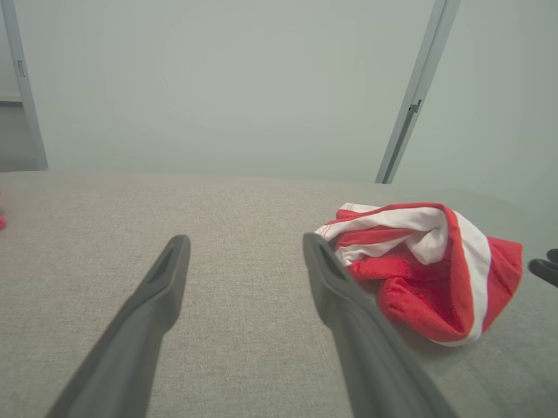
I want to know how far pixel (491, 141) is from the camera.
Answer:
Looks like 95.5 centimetres.
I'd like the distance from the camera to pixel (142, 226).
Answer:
Depth: 30.6 centimetres.
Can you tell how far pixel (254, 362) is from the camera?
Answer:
It's roughly 19.9 centimetres from the lens.
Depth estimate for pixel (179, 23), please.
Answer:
Estimated at 61.5 centimetres.
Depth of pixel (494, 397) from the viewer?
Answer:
21.4 centimetres, roughly.
